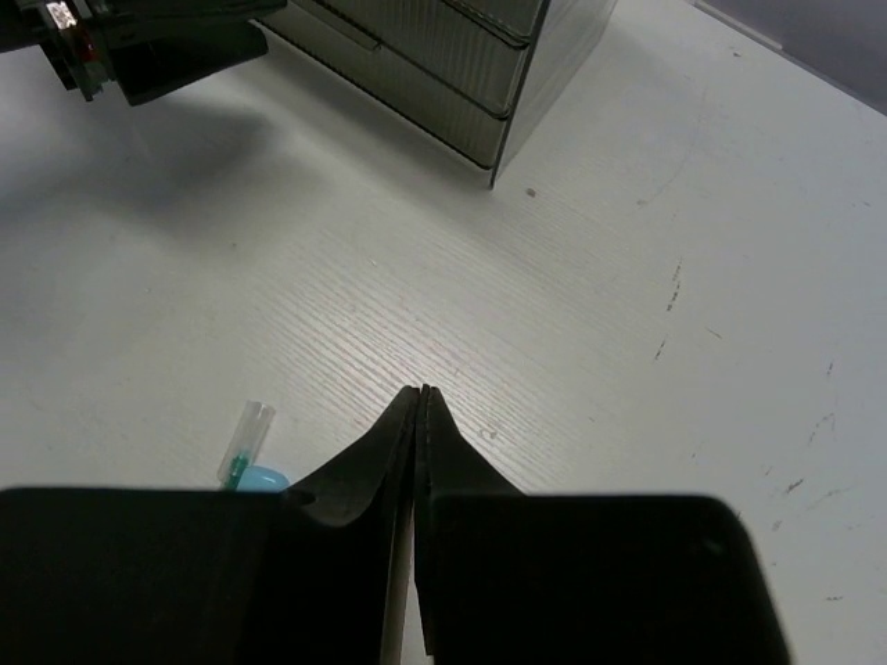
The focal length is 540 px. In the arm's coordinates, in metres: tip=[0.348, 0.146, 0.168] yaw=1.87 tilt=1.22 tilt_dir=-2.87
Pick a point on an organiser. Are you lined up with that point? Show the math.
Organiser: pixel (430, 56)
Going straight down, the gripper lands at: (408, 464)
Error right in the image ≈ 0.002 m
Error up in the image ≈ 0.198 m
Image right, in the arm's axes = (cos(yaw), sin(yaw)) = (cos(1.87), sin(1.87)) = (-0.295, 0.956)
Image up, in the arm's axes = (-sin(yaw), cos(yaw)) = (-0.956, -0.295)
Move = error right × image right + error up × image up = 0.002 × (-0.295, 0.956) + 0.198 × (-0.956, -0.295) = (-0.190, -0.056) m
New position = tip + move = (0.348, 0.146) + (-0.190, -0.056) = (0.158, 0.090) m
Length of the move = √((-0.190)² + (-0.056)²) = 0.198 m
Lined up (within 0.02 m)? 0.198 ≥ 0.02, so no
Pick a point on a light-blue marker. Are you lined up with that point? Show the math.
Light-blue marker: pixel (259, 480)
Going straight down, the gripper lands at: (408, 464)
Error right in the image ≈ -0.075 m
Error up in the image ≈ -0.011 m
Image right, in the arm's axes = (cos(yaw), sin(yaw)) = (cos(1.87), sin(1.87)) = (-0.295, 0.956)
Image up, in the arm's axes = (-sin(yaw), cos(yaw)) = (-0.956, -0.295)
Move = error right × image right + error up × image up = -0.075 × (-0.295, 0.956) + (-0.011) × (-0.956, -0.295) = (0.033, -0.068) m
New position = tip + move = (0.348, 0.146) + (0.033, -0.068) = (0.381, 0.078) m
Length of the move = √(0.033² + (-0.068)²) = 0.076 m
Lined up (within 0.02 m)? 0.076 ≥ 0.02, so no
